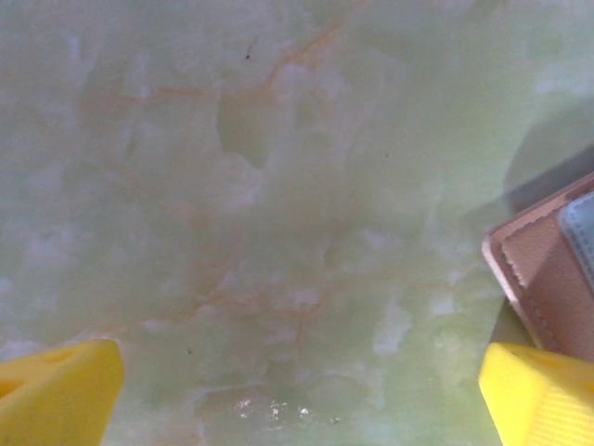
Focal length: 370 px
> How far must the end effector travel sideways and vertically to aim directly at the brown leatherette card holder at (529, 253)?
Right by 5.7 centimeters; up by 2.2 centimeters.
> Find the depth of the brown leatherette card holder at (529, 253).
9.0 centimeters.
